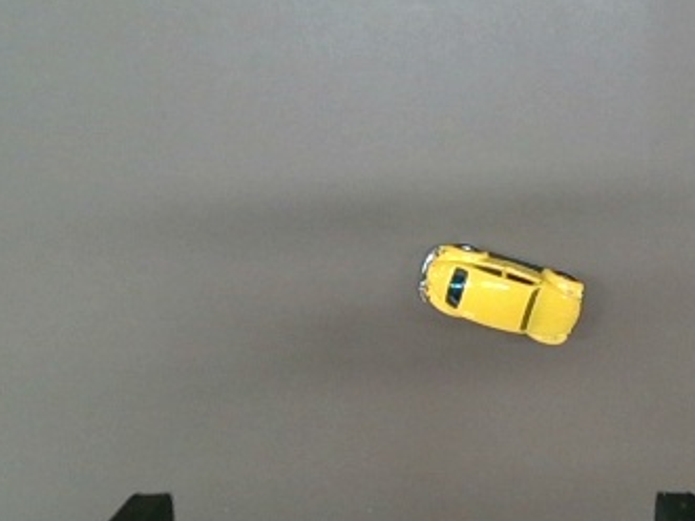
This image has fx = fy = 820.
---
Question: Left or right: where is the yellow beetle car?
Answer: Right

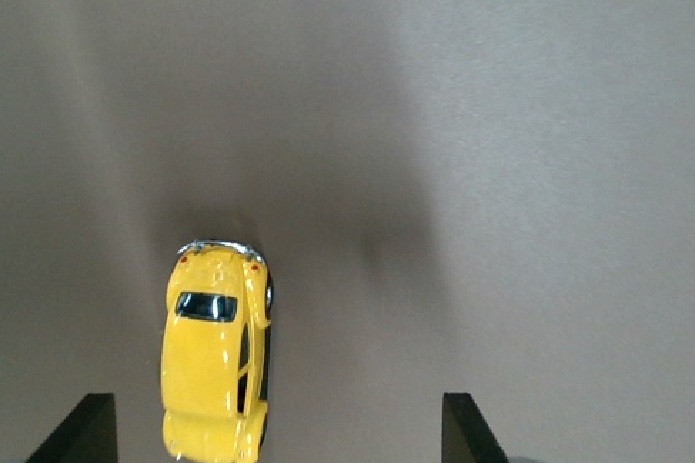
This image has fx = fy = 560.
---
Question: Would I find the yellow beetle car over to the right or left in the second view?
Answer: Left

